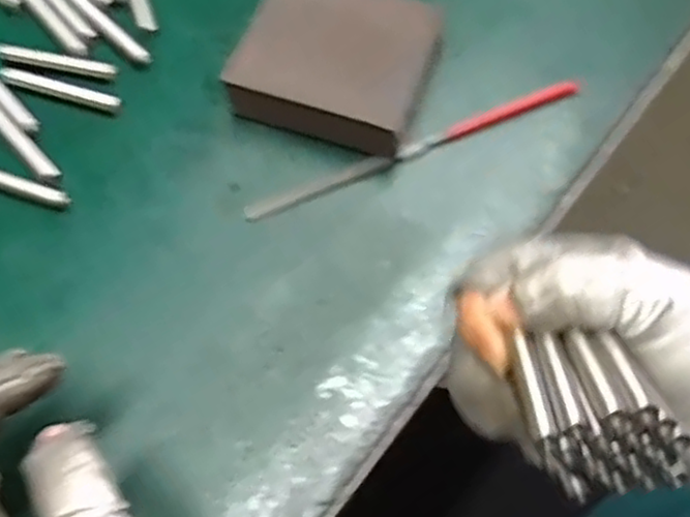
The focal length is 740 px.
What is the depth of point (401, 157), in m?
0.323
